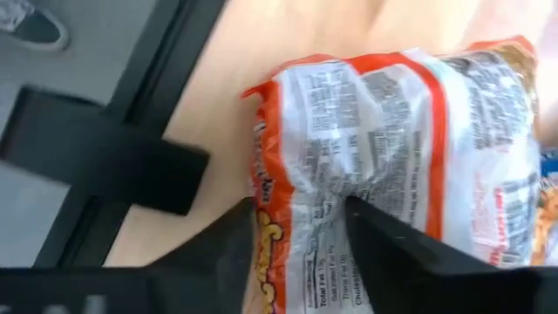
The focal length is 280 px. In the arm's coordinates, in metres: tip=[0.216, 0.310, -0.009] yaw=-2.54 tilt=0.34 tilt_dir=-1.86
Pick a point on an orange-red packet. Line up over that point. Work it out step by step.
Orange-red packet: pixel (383, 149)
Spot straight below the gripper: (304, 206)
Offset right in the image ≈ 0.016 m
Offset up in the image ≈ 0.024 m
Image right, in the arm's axes = (cos(yaw), sin(yaw)) = (cos(-2.54), sin(-2.54)) = (-0.824, -0.566)
Image up, in the arm's axes = (-sin(yaw), cos(yaw)) = (0.566, -0.824)
Move = offset right × image right + offset up × image up = 0.016 × (-0.824, -0.566) + 0.024 × (0.566, -0.824) = (0.000, -0.029) m
Goal = tip + move = (0.216, 0.310) + (0.000, -0.029) = (0.216, 0.281) m
Distance to move = √(0.000² + (-0.029)²) = 0.029 m
Lined up already (within 0.02 m)? 0.029 ≥ 0.02, so no
